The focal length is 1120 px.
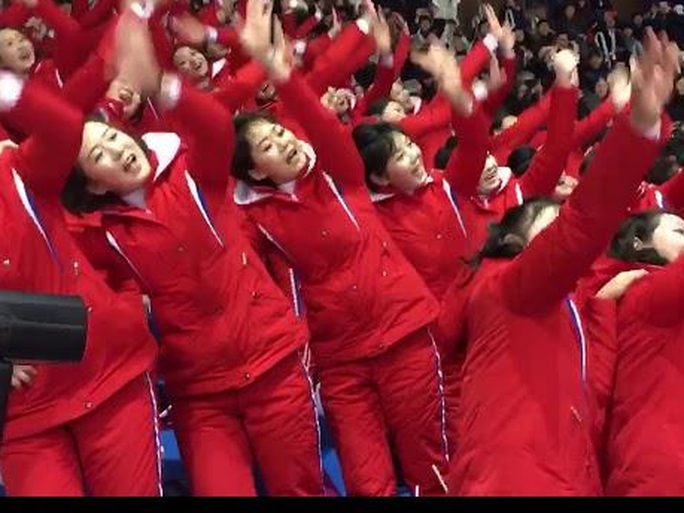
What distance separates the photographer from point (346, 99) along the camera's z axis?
217 inches

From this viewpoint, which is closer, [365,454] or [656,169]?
[365,454]

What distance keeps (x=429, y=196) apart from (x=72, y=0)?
326cm

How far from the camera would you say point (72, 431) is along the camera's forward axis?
299 centimetres

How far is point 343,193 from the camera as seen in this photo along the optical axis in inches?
147

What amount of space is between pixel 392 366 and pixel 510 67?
2476 millimetres

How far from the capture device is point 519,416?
2.65m

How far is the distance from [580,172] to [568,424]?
3.14m

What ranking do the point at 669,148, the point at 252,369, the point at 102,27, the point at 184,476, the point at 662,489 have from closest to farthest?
the point at 662,489 < the point at 252,369 < the point at 184,476 < the point at 102,27 < the point at 669,148

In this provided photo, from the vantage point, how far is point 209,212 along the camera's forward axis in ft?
11.0

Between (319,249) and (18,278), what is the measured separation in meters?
1.10

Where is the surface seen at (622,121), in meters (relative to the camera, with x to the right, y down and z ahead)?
(0.60, -0.29, 2.40)

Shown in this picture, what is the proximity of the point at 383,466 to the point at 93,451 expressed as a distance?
1.10 metres

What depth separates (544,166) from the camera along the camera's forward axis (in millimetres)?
4507

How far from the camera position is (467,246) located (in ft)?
13.8

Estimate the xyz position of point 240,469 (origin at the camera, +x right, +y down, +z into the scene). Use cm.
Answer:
(-30, 63, 336)

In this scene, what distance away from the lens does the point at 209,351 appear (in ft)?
10.9

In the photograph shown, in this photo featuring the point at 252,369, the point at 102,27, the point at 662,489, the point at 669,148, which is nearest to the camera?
the point at 662,489

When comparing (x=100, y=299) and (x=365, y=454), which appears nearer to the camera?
(x=100, y=299)

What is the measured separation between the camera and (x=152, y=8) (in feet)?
12.4

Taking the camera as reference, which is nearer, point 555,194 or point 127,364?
point 127,364

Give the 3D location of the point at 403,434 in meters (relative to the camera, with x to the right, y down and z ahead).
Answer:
(0.21, 0.60, 3.79)

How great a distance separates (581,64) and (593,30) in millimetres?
2198
